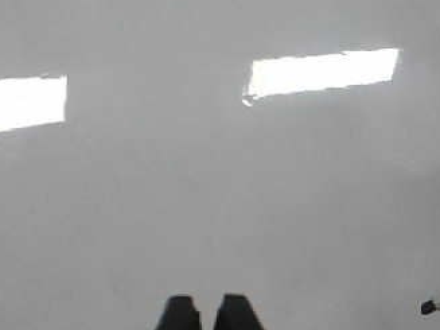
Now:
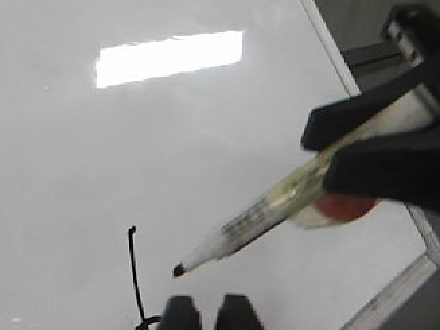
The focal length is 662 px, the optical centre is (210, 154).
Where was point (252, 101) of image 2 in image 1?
[439, 125]
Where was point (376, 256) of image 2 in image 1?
out of view
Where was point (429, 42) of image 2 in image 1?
out of view
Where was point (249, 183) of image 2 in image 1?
[434, 211]
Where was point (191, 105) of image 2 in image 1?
[378, 125]
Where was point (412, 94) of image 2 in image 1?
out of view
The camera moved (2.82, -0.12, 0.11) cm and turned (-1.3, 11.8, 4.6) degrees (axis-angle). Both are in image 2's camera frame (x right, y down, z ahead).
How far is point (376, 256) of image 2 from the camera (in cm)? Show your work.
Match in image 1: out of view, so can't triangulate
Depth ≈ 52.3 cm
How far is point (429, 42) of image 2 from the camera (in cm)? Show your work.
Match in image 1: out of view, so can't triangulate
Depth ≈ 32.1 cm
